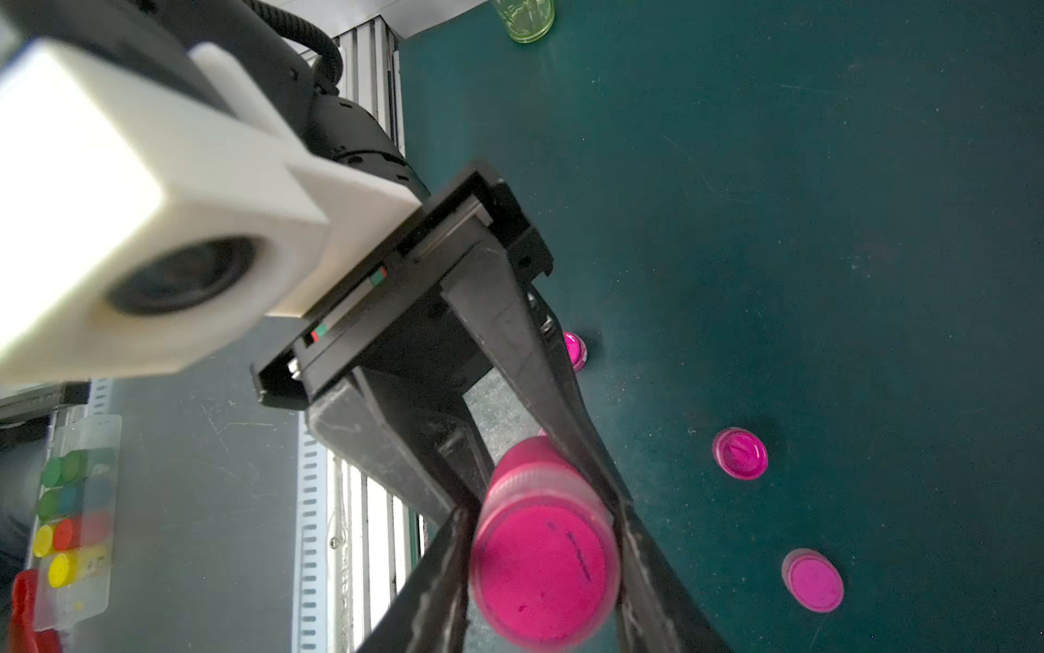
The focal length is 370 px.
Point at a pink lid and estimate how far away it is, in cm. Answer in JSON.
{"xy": [741, 454], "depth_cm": 27.1}
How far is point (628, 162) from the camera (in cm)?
37.1
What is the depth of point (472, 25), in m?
0.473
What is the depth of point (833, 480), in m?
0.271
